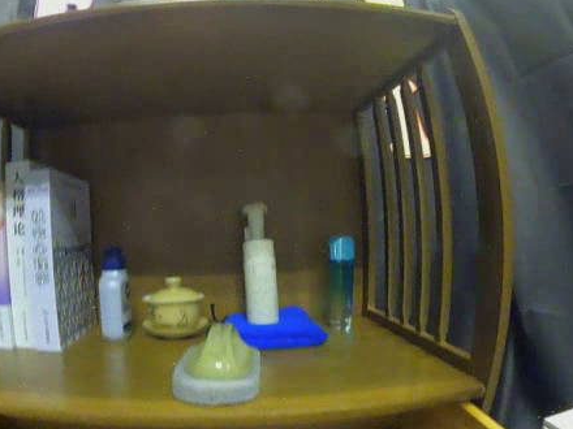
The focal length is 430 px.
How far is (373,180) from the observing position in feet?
2.170

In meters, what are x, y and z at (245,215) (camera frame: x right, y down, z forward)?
(-0.056, 0.001, 0.585)

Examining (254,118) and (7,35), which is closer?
(7,35)

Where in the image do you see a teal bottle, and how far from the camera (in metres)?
(340,281), 0.575 metres

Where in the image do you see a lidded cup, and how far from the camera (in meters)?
[173, 307], 0.501 meters

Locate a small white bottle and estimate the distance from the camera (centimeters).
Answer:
[115,295], 49.0 centimeters

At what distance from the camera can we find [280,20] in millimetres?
349

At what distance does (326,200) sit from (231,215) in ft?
0.501

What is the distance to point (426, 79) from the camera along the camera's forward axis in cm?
44.6

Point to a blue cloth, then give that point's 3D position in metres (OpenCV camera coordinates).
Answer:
(279, 329), at (-0.004, 0.154, 0.488)

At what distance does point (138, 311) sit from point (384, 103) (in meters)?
0.506

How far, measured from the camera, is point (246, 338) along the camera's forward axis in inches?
18.52

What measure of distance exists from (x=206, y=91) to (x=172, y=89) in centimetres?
4.7

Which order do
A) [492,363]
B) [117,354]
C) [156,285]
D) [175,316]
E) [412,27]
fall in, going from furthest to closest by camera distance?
[156,285]
[175,316]
[117,354]
[412,27]
[492,363]

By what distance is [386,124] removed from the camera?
0.585m

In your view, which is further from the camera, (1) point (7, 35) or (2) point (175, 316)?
(2) point (175, 316)

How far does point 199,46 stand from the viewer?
0.390m

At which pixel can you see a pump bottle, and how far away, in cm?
(259, 268), 55.7 cm

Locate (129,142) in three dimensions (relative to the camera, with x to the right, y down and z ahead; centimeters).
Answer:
(-23.5, -13.4, 62.3)

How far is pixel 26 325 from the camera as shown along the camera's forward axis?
0.428 meters

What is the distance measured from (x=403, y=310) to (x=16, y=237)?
49.3 centimetres

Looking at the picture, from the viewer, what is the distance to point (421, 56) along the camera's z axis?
17.04 inches
